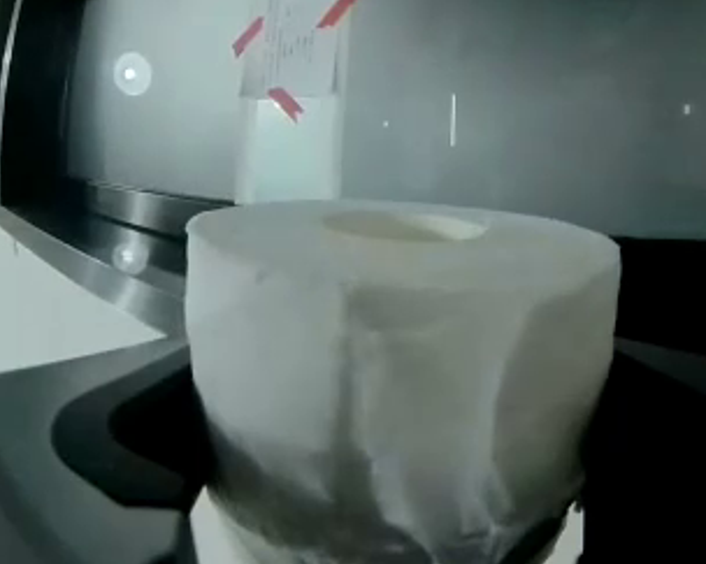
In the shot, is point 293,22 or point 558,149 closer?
point 558,149

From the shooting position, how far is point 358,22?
48.2 cm

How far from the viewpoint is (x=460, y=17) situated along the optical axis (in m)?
0.407

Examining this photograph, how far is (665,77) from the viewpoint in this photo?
307 millimetres

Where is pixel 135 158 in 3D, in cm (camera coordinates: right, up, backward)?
(-60.3, 29.7, -85.7)

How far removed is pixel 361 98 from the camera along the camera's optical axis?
52.3 centimetres

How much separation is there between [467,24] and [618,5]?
232 millimetres

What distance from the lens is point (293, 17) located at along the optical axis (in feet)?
1.752

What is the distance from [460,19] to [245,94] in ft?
1.474

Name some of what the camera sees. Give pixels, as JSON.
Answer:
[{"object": "roll", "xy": [402, 395]}]

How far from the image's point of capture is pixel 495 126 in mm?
442

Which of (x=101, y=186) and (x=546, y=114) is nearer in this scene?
(x=546, y=114)

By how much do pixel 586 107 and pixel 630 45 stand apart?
0.117 metres

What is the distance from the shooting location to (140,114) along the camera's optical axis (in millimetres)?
812

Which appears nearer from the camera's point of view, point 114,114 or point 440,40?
point 440,40

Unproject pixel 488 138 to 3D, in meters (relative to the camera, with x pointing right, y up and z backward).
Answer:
(0.198, 0.203, -0.452)

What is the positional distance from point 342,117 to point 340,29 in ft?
0.533

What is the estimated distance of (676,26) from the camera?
270mm
